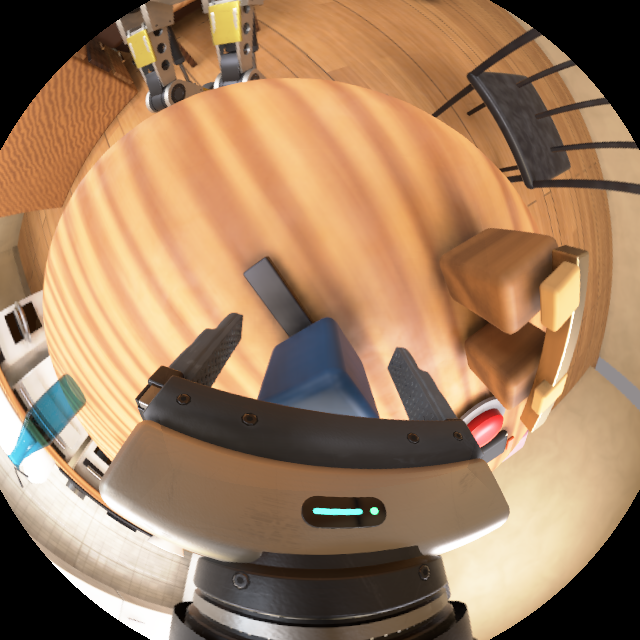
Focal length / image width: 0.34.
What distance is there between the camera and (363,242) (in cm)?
16.1

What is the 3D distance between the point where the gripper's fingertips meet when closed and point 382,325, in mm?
68

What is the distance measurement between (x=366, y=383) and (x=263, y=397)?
0.07 metres

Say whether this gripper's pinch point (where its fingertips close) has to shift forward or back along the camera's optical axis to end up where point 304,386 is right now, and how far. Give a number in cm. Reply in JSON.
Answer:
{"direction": "back", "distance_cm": 4.6}

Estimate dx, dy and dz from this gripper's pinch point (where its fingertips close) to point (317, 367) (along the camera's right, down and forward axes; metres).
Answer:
(-0.001, 0.008, -0.040)

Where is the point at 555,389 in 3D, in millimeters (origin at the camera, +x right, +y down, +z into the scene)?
(176, 52, 88)

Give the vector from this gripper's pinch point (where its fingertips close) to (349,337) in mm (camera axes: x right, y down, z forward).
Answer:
(27, -1, 41)

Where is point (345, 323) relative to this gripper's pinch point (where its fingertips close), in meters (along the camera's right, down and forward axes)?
(0.022, -0.014, 0.036)

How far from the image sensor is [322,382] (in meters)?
0.10

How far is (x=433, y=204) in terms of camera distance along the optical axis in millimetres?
147

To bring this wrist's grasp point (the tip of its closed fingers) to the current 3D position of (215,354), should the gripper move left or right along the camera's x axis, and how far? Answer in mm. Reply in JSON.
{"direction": "left", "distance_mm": 52}

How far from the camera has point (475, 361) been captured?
16.7 centimetres

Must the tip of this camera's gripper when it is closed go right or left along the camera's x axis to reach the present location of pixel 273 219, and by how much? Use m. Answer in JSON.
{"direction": "left", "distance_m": 0.035}

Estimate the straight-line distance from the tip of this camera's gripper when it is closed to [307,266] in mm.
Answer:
62

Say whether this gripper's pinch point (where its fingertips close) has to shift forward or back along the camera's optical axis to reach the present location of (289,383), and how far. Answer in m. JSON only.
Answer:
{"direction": "back", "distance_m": 0.038}

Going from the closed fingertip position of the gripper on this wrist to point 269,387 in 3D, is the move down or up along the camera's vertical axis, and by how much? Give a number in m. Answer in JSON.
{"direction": "down", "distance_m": 0.023}

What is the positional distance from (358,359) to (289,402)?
7.9 cm

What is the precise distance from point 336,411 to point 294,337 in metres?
0.07

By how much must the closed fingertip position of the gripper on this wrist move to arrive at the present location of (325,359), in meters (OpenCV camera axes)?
(0.003, 0.004, -0.038)

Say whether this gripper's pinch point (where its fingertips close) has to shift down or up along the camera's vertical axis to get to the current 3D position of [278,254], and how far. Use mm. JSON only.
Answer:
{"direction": "up", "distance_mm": 68}
